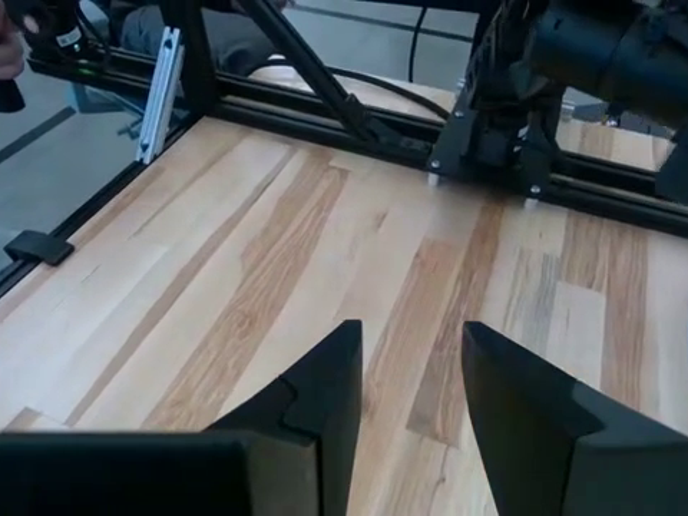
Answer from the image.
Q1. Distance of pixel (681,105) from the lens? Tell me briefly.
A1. Pixel (681,105) has a depth from the camera of 250 millimeters.

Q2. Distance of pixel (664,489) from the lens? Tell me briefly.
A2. Pixel (664,489) has a depth from the camera of 40 millimeters.

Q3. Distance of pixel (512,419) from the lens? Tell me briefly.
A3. Pixel (512,419) has a depth from the camera of 73 millimeters.

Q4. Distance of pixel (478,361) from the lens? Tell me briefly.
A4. Pixel (478,361) has a depth from the camera of 88 millimeters.

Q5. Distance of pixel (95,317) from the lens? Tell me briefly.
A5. Pixel (95,317) has a depth from the camera of 403 millimeters.

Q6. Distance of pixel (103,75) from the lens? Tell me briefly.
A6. Pixel (103,75) has a depth from the camera of 649 millimeters.

